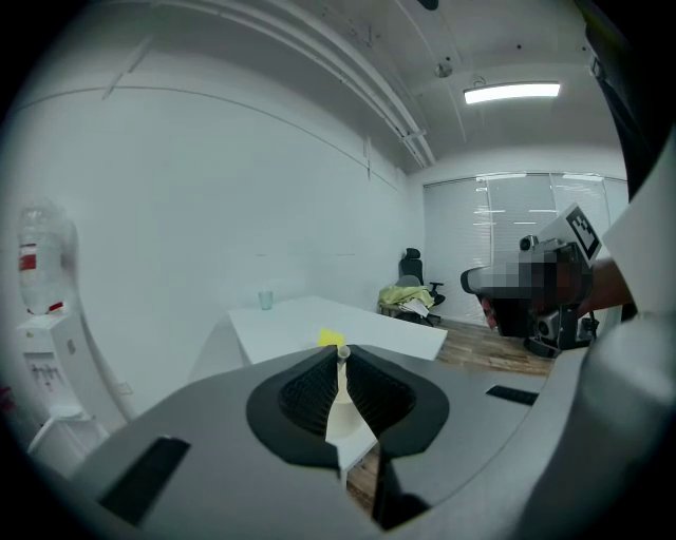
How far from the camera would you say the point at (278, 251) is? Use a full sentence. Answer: The distance from the camera to the point at (278, 251) is 103.4 centimeters.
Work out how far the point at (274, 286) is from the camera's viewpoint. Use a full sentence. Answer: Along the camera's viewing axis, the point at (274, 286) is 102.3 centimeters out.
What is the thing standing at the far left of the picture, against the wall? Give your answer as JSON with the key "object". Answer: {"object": "water dispenser"}
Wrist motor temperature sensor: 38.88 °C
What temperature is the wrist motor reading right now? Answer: 38.88 °C
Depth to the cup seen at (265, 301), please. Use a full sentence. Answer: The picture puts the cup seen at (265, 301) at a depth of 80.7 centimeters.
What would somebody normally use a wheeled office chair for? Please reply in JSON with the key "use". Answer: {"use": "sitting at a desk or table while working"}
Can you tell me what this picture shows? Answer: A wide fisheye view past a pair of dark gripper fingers into a white-walled room with a white table, and a hand holding another device on the right.
